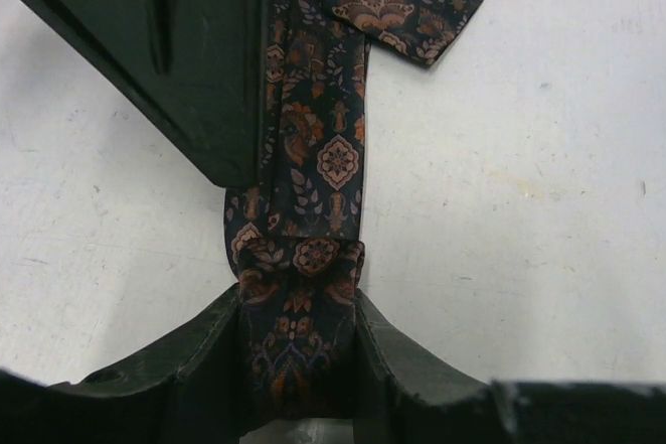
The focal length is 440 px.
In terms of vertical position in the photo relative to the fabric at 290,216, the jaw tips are further down.
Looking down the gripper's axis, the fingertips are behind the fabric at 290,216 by 27mm.
